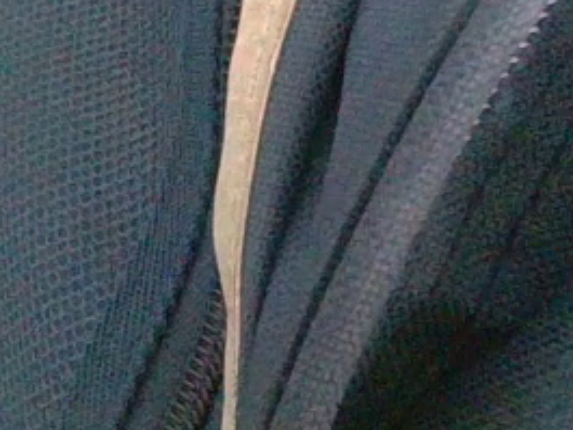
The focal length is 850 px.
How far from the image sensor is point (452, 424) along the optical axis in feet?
0.28

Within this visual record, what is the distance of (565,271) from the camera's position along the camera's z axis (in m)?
0.09

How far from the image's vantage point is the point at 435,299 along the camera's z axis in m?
0.09

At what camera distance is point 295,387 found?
0.07m

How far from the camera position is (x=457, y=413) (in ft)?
0.28

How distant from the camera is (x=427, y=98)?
6.7 centimetres

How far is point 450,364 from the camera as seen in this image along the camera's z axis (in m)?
0.09

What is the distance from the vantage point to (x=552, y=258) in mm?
85
